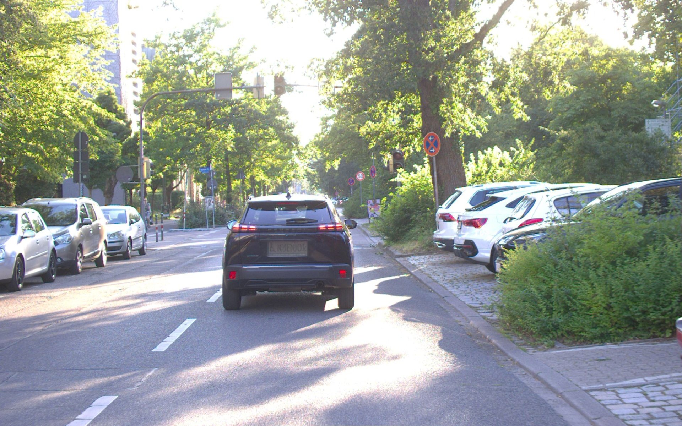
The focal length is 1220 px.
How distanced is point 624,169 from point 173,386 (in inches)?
859

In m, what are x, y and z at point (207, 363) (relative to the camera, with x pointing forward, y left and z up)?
(11.09, 1.19, -1.40)

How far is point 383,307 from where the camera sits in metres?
16.6

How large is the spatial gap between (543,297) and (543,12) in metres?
15.2

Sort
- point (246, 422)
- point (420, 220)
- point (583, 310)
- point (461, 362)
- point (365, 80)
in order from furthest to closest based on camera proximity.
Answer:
point (420, 220) > point (365, 80) > point (583, 310) > point (461, 362) > point (246, 422)

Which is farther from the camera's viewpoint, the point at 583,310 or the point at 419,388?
the point at 583,310

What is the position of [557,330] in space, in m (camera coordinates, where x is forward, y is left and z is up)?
(12.84, -2.31, -1.28)

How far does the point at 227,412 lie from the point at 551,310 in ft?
17.5

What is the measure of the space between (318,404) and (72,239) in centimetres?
1796

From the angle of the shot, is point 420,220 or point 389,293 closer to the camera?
point 389,293

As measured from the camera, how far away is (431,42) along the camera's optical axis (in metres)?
29.9

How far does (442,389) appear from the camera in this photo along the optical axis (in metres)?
9.66

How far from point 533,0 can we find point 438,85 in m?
3.89

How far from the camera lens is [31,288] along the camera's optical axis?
21248mm

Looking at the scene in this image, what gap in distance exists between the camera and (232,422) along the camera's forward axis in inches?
321

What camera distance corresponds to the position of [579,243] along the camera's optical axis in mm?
13800

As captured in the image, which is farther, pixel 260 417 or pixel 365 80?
pixel 365 80

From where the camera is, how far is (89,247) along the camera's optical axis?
2628 cm

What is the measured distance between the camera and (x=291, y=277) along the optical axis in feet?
50.0

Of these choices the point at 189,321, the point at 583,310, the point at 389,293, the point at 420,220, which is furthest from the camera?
the point at 420,220

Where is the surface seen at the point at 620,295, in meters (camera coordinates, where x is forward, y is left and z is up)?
(12.52, -2.89, -0.89)

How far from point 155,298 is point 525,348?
734 centimetres

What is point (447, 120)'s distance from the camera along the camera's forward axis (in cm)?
3036
